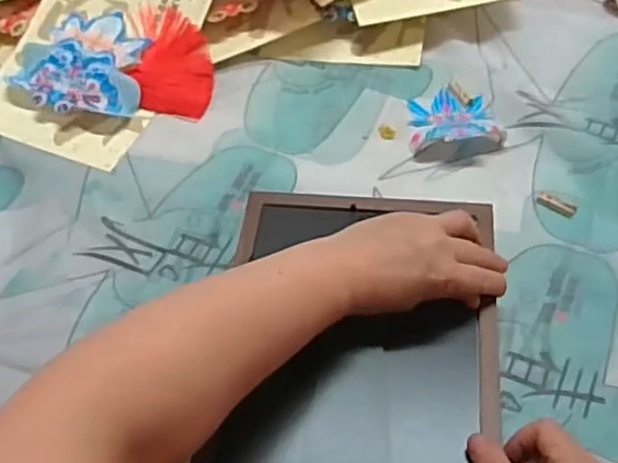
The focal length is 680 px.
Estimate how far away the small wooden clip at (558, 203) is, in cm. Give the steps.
Opposite edges: (536, 195), (575, 214)
Actual span ~ 3.8 cm
Span in pixels = sqrt((575 - 536)**2 + (214 - 195)**2) = 43 px
Distance from the camera = focal length * actual span / span in pixels = 680 * 3.8 / 43 = 60.1 cm
